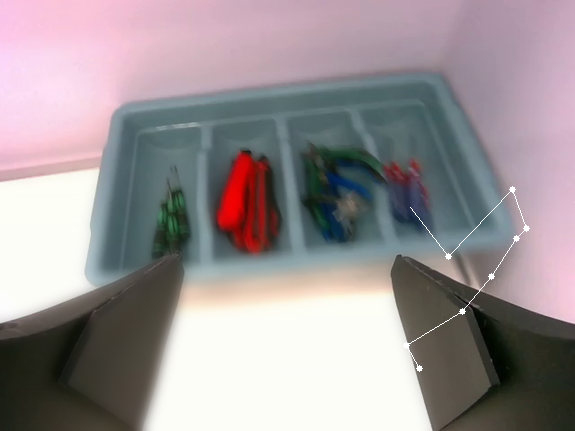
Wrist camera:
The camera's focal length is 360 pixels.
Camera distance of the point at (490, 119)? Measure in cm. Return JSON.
{"result_cm": 45.3}
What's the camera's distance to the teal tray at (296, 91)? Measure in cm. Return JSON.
{"result_cm": 54.4}
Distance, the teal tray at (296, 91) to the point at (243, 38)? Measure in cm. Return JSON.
{"result_cm": 11.3}
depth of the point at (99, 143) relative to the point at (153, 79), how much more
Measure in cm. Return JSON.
{"result_cm": 8.4}
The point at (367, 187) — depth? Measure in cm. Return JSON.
{"result_cm": 49.4}
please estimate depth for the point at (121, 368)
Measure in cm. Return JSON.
{"result_cm": 9.8}
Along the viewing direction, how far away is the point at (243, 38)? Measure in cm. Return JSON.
{"result_cm": 47.4}
